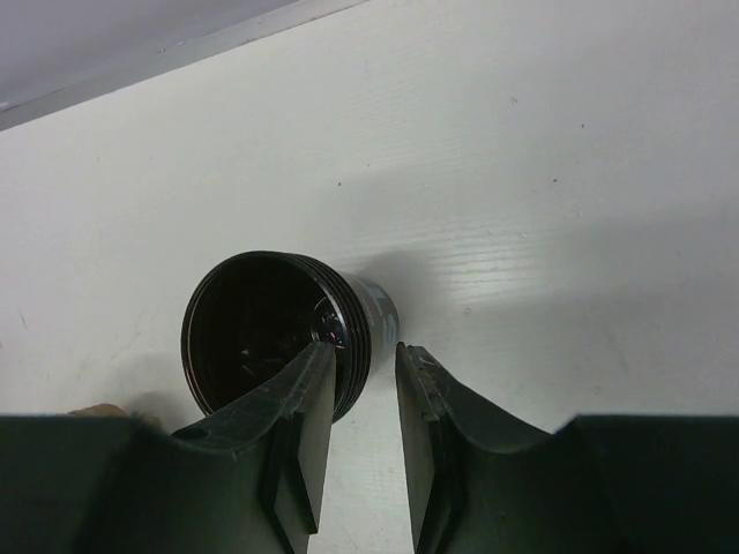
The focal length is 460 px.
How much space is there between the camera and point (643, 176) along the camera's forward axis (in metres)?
0.248

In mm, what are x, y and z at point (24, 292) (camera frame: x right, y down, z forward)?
(-328, 16, 431)

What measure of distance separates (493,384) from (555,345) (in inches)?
1.73

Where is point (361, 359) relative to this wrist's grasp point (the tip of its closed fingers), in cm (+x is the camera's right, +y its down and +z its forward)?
(0.1, 1.9, 5.3)

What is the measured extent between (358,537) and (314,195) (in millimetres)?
238

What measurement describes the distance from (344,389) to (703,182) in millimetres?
216

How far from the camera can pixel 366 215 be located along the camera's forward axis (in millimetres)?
307

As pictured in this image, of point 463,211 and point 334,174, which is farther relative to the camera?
point 334,174

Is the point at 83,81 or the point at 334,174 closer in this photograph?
the point at 334,174

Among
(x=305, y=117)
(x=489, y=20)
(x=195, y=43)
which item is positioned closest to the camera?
(x=489, y=20)

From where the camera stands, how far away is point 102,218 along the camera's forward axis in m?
0.395

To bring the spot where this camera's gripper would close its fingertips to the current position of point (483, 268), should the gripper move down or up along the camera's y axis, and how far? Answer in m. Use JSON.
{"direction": "up", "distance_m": 0.023}

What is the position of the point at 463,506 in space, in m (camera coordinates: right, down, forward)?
(0.013, 0.031, 0.062)

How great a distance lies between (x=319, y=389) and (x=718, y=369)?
230mm

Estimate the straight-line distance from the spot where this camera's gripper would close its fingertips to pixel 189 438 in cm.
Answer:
8.1

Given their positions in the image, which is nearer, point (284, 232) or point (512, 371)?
point (512, 371)

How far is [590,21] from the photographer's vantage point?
10.11 inches

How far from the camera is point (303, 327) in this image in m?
0.256

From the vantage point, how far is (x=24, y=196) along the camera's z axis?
0.431 meters

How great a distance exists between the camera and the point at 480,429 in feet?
0.252

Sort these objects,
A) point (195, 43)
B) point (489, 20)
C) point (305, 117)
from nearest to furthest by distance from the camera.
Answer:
point (489, 20) → point (305, 117) → point (195, 43)

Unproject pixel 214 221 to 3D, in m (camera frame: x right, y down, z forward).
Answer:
(-0.118, -0.042, 0.352)

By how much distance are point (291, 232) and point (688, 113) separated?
0.249m

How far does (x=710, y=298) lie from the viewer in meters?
0.237

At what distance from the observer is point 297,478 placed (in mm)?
90

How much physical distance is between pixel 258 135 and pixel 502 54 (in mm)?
178

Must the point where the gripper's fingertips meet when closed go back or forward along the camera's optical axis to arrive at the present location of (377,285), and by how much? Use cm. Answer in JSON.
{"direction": "forward", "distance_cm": 14.6}
